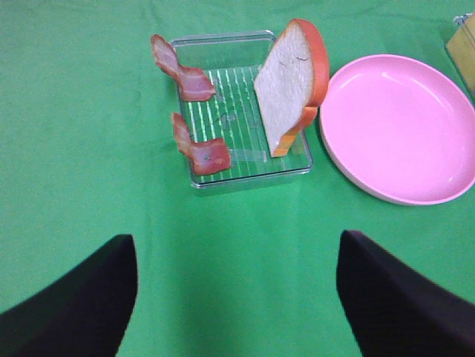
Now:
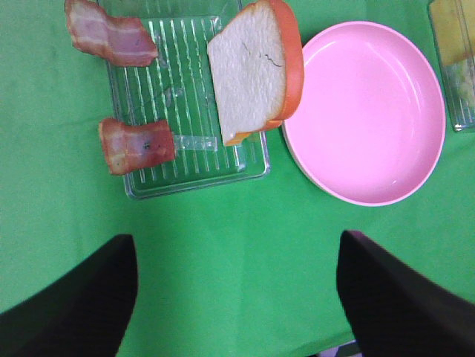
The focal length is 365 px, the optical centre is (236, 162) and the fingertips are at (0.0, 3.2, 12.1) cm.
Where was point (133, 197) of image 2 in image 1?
[196, 187]
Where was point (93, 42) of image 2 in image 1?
[169, 68]
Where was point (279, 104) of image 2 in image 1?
[310, 88]
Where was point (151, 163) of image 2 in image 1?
[210, 171]
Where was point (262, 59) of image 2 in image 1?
[294, 63]
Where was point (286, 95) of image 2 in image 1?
[315, 78]
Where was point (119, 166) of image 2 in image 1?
[185, 150]
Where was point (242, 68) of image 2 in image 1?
[281, 81]
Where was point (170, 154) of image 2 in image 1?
[226, 163]
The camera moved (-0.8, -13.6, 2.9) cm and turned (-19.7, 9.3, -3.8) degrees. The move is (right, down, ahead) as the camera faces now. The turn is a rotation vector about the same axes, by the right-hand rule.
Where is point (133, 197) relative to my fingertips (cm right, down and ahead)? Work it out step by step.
Match in image 1: (196, 187)
Lens distortion: small
Without the rotation = (196, 187) rotated by (19.7, -9.3, 3.8) degrees = (134, 52)
Parallax in y = 52 − 197 = -145 px
Pixels from centre = 52 − 162 = -110 px
Depth = (focal length × move down − pixels from centre × move ahead) / parallax = (365 × (-13.6) − (-110) × 2.9) / (-145) = (-4964 − (-319)) / (-145) = -4645 / (-145) = 32.0 cm
Right of the camera = (x − centre x) × depth / focal length = (133 − 236) × 32.0 / 365 = -9.0 cm
Down from the camera = (y − centre y) × depth / focal length = (197 − 162) × 32.0 / 365 = 3.1 cm
From the fingertips = (right, down, depth) − fingertips = (-9.0, 3.1, 32.0) − (0.0, 3.2, 12.1) = (-9.0, -0.1, 19.9) cm
Would closing now pinch that exact spot? no
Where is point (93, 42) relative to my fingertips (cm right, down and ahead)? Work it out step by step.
Match in image 1: (169, 68)
Lens distortion: small
Without the rotation = (169, 68) rotated by (19.7, -9.3, 3.8) degrees = (99, -103)
Parallax in y = -103 − 42 = -145 px
Pixels from centre = -103 − 162 = -265 px
Depth = (focal length × move down − pixels from centre × move ahead) / parallax = (365 × (-13.6) − (-265) × 2.9) / (-145) = (-4964 − (-768.5)) / (-145) = -4195.5 / (-145) = 28.9 cm
Right of the camera ≈ -11.2 cm
Down from the camera ≈ -9.3 cm
From the fingertips = (right, down, depth) − fingertips = (-11.2, -9.3, 28.9) − (0.0, 3.2, 12.1) = (-11.2, -12.5, 16.8) cm
Would closing now pinch that exact spot? no
